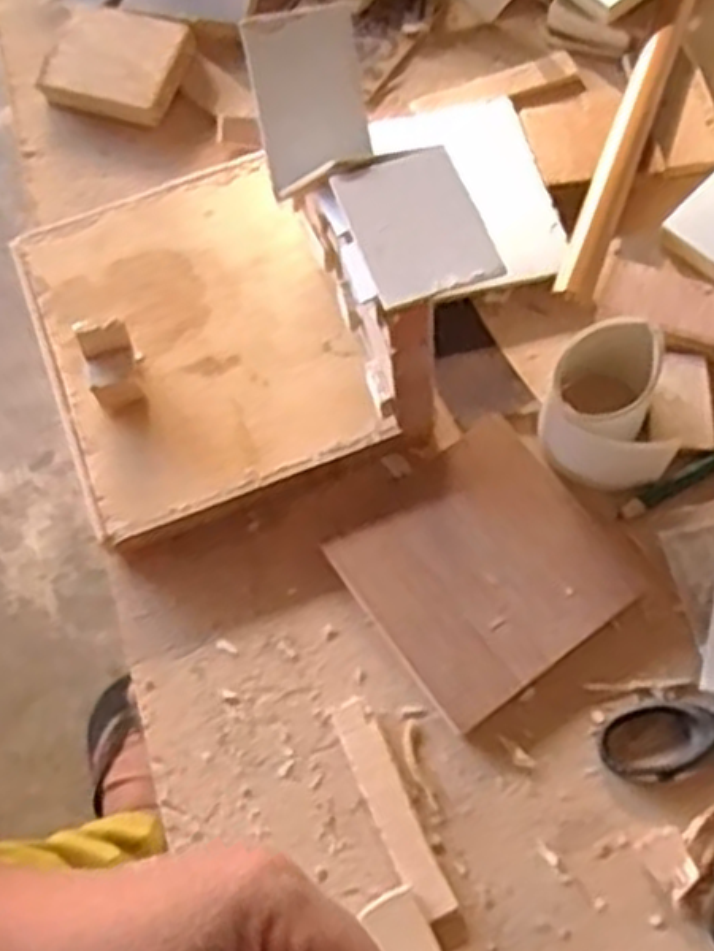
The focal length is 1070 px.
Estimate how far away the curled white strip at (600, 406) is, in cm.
47.4
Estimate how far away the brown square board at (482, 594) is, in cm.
45.9
